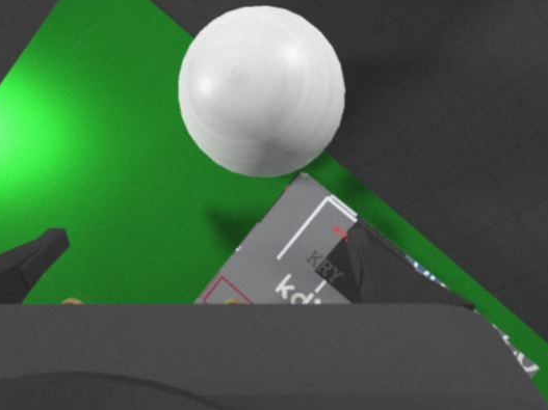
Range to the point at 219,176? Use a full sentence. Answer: The z-distance from the camera to the point at 219,176 is 18.9cm.
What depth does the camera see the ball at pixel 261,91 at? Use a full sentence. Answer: The ball at pixel 261,91 has a depth from the camera of 11.5cm.
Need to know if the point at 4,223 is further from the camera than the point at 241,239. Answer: yes
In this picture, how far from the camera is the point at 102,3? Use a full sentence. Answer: The point at 102,3 has a depth from the camera of 19.9cm.
